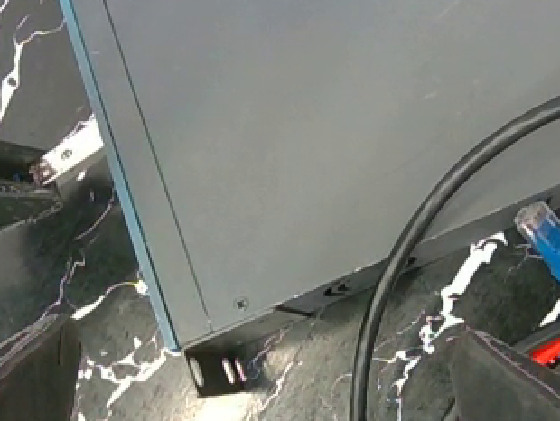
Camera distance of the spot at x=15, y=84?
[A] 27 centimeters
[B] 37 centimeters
[B]
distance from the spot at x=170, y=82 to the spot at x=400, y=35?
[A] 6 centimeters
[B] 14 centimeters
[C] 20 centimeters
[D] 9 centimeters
[D]
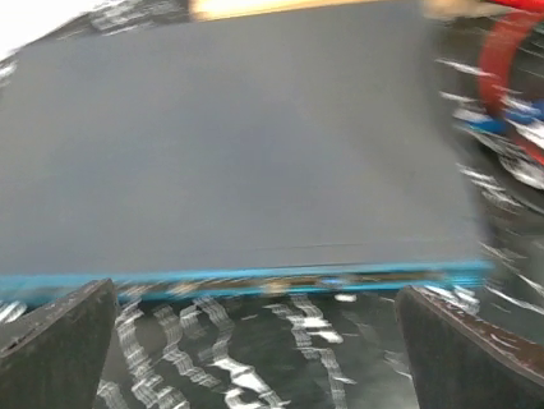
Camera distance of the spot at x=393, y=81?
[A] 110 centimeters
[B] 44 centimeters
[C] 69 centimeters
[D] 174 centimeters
[B]
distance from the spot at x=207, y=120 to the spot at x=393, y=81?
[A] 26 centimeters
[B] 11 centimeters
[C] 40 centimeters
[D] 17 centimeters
[D]
